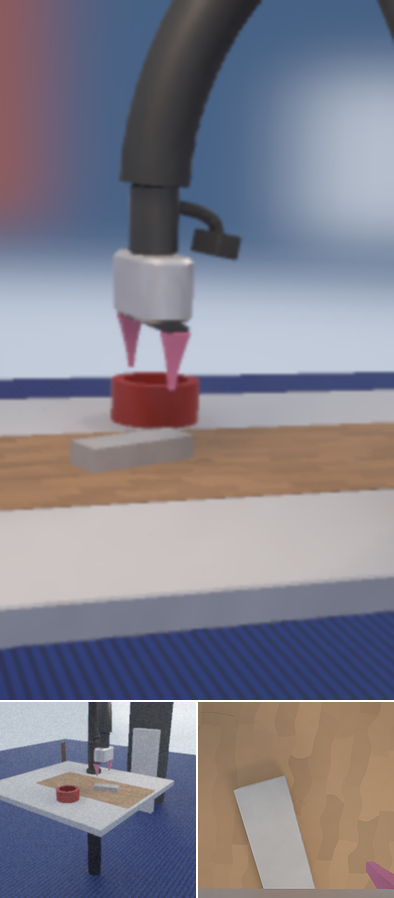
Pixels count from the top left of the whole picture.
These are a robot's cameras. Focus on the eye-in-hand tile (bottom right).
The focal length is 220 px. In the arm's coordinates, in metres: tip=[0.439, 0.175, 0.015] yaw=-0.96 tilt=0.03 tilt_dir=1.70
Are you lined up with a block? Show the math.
Block: pixel (274, 834)
Where the gripper would land: (275, 832)
Gap right in the picture ≈ -0.001 m
Gap up in the picture ≈ -0.001 m
Picture right, in the arm's axes = (cos(yaw), sin(yaw)) = (cos(-0.96), sin(-0.96)) = (0.574, -0.819)
Picture up, in the arm's axes = (-sin(yaw), cos(yaw)) = (0.819, 0.574)
Move = gap right × picture right + gap up × picture up = -0.001 × (0.574, -0.819) + (-0.001) × (0.819, 0.574) = (-0.001, 0.000) m
Goal = tip + move = (0.439, 0.175) + (-0.001, 0.000) = (0.438, 0.175) m
Distance to move = √((-0.001)² + 0.000²) = 0.001 m
Lined up (within 0.02 m)? 0.001 < 0.02, so yes
